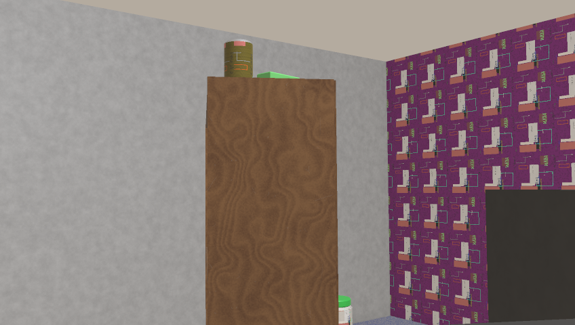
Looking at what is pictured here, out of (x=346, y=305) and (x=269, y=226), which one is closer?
(x=269, y=226)

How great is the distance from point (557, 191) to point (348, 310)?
0.486 m

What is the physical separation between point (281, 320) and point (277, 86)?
29.0 cm

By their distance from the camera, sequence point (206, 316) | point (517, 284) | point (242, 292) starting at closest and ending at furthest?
1. point (242, 292)
2. point (206, 316)
3. point (517, 284)

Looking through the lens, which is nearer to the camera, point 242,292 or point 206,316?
point 242,292

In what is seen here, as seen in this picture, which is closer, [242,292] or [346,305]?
[242,292]

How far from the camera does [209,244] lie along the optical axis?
66.8cm

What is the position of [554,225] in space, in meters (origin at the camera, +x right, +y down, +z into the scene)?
(0.534, 0.125, 1.100)

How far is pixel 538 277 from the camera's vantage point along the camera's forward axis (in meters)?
1.154

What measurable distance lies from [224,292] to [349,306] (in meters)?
0.574

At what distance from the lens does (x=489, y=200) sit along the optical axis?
1.351 meters

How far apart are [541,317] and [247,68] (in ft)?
2.595

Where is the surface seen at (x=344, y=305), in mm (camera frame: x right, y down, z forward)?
(120, 302, 1166)

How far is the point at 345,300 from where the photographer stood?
1169mm

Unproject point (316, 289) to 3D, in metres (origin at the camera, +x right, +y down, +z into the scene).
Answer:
(0.036, 0.158, 0.685)

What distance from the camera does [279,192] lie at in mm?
684

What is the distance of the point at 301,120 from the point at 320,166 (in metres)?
0.064

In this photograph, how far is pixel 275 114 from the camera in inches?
27.09

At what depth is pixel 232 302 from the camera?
66.9 centimetres

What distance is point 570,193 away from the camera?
3.454 ft

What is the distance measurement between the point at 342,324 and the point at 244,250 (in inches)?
22.19

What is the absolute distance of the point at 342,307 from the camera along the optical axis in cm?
116.4

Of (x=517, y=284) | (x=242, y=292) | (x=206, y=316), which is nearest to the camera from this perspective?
(x=242, y=292)
